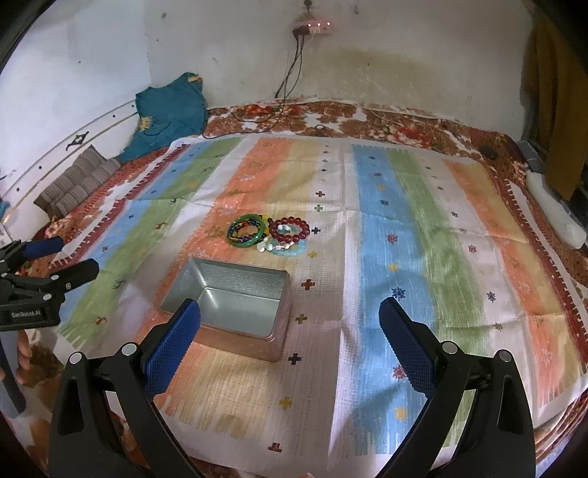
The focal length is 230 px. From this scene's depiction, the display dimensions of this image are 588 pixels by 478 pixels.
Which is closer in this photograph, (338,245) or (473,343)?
(473,343)

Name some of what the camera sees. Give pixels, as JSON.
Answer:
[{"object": "mustard cloth", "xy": [554, 92]}, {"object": "wall socket", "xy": [312, 28]}]

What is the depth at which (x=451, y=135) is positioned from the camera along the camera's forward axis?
27.83 inches

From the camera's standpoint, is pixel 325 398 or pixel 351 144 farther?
pixel 351 144

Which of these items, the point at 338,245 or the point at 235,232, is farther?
the point at 235,232

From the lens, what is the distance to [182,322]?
90mm

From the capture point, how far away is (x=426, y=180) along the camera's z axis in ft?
1.75

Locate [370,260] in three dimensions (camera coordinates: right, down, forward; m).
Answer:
(0.124, 0.032, 0.350)

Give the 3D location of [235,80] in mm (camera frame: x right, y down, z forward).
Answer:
(-294, -805, 902)

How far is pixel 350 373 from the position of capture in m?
0.22

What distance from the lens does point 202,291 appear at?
0.31 metres

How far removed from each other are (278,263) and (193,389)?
0.23 metres

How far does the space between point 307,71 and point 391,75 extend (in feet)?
1.26

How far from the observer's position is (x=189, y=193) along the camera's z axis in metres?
0.51

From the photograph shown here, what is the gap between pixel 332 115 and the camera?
839 mm

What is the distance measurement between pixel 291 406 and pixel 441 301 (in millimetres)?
260

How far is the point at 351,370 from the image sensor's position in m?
0.22

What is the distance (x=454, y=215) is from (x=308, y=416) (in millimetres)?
498
